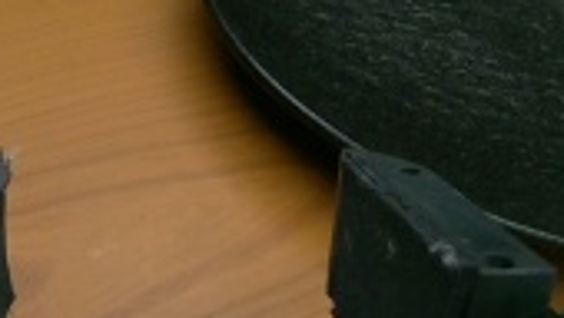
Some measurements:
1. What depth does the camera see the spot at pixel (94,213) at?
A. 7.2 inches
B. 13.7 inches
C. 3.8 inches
A.
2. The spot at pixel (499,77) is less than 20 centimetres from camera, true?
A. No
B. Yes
A.
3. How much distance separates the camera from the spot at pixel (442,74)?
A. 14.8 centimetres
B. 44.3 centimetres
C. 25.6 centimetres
C.
